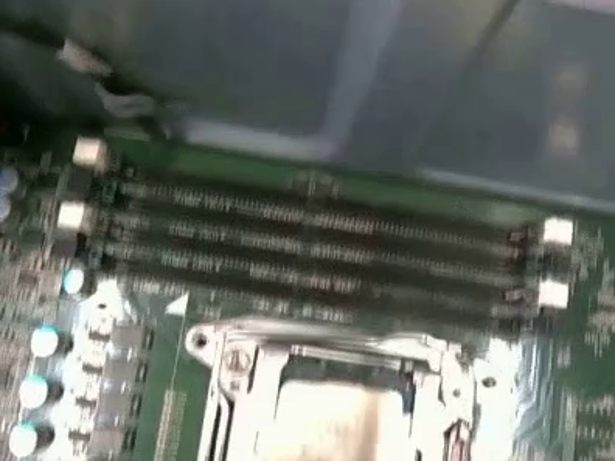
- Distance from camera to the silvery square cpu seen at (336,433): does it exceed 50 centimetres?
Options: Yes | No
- No
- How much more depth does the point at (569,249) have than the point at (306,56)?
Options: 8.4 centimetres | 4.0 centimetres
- 4.0 centimetres
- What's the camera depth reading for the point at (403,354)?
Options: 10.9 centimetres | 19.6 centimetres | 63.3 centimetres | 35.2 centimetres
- 19.6 centimetres
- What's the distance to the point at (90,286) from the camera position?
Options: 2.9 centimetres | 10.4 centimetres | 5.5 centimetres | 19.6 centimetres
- 19.6 centimetres
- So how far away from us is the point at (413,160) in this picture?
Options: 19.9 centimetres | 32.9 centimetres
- 19.9 centimetres
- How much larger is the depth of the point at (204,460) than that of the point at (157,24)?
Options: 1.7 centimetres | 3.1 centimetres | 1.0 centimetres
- 3.1 centimetres
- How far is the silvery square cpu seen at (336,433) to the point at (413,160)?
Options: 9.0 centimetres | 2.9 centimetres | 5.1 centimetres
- 9.0 centimetres
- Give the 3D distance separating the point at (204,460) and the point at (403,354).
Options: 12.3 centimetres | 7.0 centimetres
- 7.0 centimetres
